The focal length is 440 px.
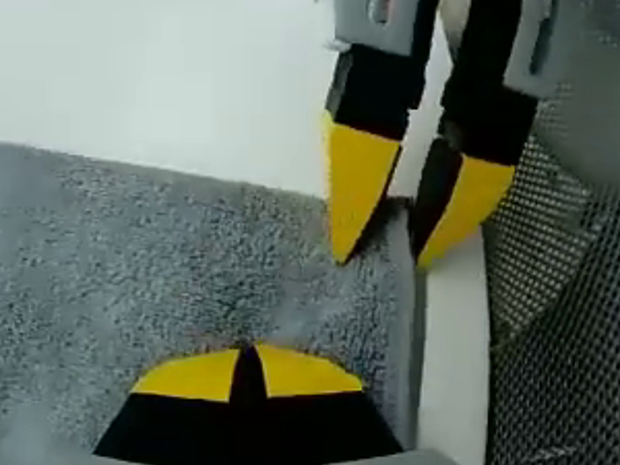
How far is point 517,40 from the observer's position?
0.353 ft

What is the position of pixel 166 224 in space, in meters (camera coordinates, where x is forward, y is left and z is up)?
(0.148, 0.050, 0.002)

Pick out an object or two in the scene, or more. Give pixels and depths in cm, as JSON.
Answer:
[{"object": "white round table", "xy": [158, 42], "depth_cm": 22.5}]

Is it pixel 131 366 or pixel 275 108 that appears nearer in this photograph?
pixel 131 366

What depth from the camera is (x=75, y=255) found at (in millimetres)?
140

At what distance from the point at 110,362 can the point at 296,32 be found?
202 mm

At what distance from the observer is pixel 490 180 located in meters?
0.13

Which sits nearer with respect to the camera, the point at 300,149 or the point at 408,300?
the point at 408,300

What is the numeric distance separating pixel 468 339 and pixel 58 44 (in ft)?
0.90

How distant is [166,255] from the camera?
0.14 meters

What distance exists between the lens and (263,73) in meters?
0.21

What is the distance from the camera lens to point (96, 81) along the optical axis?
0.20m

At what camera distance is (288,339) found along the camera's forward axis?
0.430 feet

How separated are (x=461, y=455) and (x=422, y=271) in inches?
2.66

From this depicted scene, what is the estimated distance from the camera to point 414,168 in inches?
7.18

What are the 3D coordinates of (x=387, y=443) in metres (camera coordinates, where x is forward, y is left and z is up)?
(0.072, -0.015, -0.039)

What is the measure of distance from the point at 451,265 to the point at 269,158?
0.09m

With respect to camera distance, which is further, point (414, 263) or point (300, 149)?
point (300, 149)
